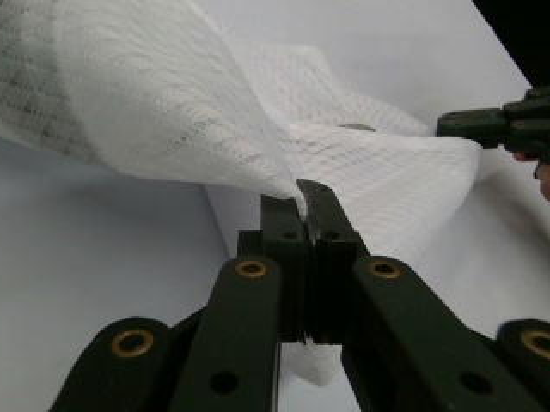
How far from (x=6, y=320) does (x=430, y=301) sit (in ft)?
0.394

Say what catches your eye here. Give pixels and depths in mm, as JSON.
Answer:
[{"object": "cloth", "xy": [176, 110], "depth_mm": 100}]

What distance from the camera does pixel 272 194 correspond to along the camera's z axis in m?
0.106

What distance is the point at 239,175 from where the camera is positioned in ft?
0.330

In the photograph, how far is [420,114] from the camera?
0.994 ft

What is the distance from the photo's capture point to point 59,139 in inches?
4.72

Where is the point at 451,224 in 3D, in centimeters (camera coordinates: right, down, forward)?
(12.1, 1.2, 26.3)

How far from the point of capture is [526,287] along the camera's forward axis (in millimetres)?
283

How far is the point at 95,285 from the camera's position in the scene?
128mm

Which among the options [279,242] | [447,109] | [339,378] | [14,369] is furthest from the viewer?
[447,109]

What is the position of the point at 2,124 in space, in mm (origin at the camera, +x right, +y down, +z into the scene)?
(-91, -27, 120)

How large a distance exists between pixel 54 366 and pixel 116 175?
72 mm

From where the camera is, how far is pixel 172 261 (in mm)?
146

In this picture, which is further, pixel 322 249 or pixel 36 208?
pixel 36 208

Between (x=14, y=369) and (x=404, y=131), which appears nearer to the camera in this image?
(x=14, y=369)

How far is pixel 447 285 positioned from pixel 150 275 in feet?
0.598

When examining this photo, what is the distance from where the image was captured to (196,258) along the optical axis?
0.498 ft

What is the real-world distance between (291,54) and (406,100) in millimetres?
116
